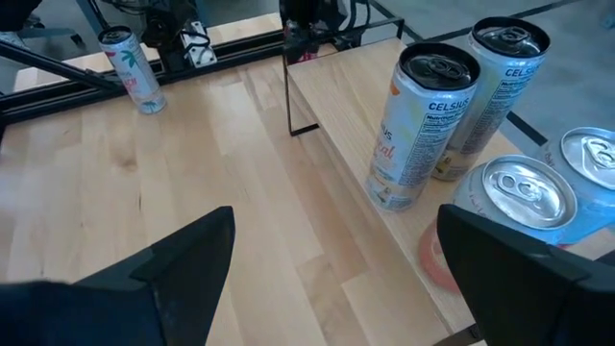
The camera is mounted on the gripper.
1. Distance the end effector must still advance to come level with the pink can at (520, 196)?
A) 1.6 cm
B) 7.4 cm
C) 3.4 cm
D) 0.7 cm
B) 7.4 cm
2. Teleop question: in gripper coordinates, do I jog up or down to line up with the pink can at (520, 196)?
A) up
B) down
B) down
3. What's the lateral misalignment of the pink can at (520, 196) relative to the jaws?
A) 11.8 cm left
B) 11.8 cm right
B) 11.8 cm right
